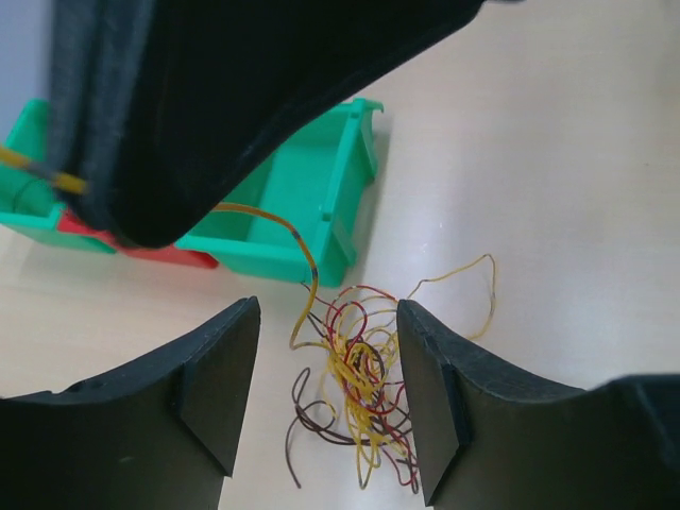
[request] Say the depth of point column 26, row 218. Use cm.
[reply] 35.5 centimetres
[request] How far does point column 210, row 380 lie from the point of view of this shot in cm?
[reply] 9.7 centimetres
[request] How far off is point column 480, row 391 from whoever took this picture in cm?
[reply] 6.8 centimetres
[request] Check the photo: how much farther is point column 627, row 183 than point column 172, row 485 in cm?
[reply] 24.9 centimetres
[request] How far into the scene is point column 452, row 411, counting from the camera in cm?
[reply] 7.7 centimetres
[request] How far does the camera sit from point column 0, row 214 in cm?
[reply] 36.4 centimetres
